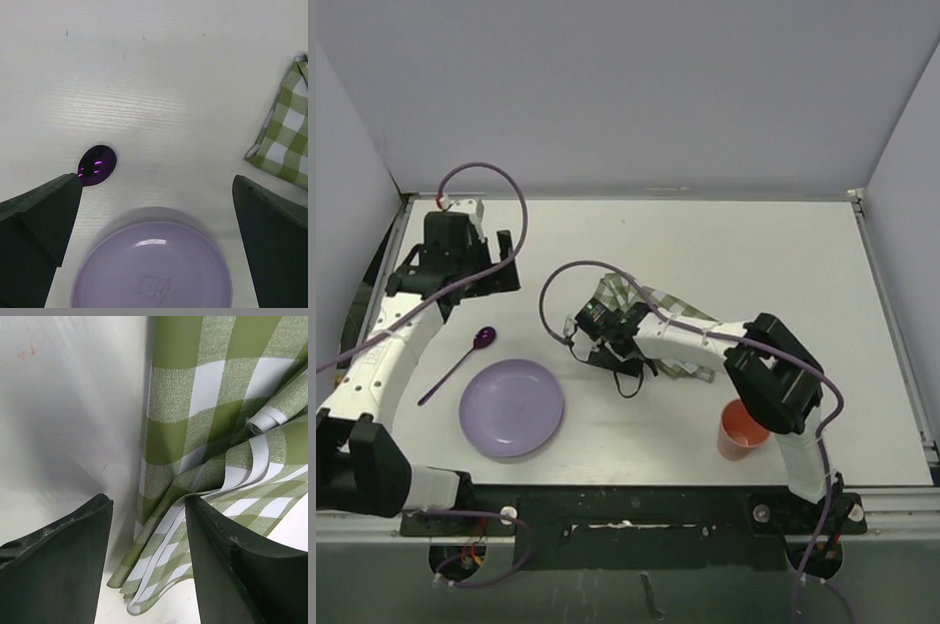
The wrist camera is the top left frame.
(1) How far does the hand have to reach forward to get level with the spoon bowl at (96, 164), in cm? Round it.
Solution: 10 centimeters or so.
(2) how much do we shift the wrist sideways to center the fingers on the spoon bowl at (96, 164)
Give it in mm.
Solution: 69 millimeters to the left, roughly.
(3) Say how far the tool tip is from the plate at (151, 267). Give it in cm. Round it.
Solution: 23 centimeters, roughly.
